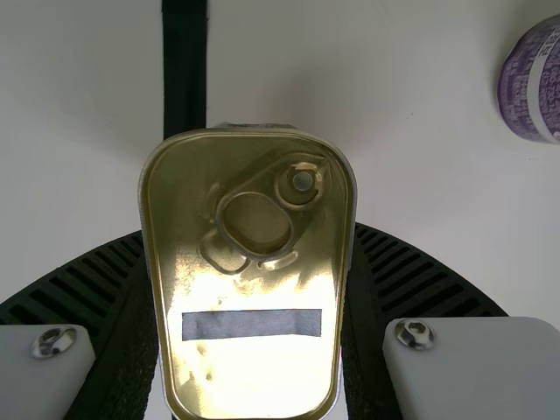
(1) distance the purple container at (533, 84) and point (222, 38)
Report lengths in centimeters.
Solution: 13.2
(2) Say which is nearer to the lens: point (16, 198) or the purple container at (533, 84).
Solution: purple container at (533, 84)
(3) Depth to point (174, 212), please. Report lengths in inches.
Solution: 3.3
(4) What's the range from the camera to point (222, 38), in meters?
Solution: 0.149
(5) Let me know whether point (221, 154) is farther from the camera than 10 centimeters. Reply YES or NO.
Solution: NO
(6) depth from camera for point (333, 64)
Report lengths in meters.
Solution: 0.156
